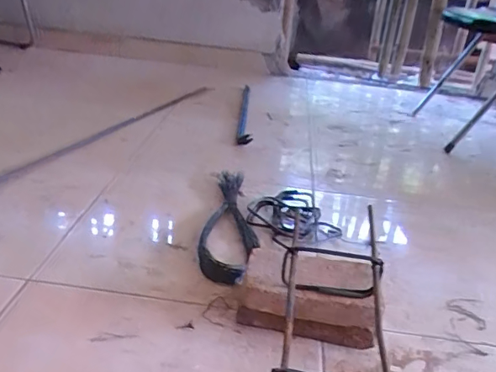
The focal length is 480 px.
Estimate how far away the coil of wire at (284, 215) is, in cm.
108.1
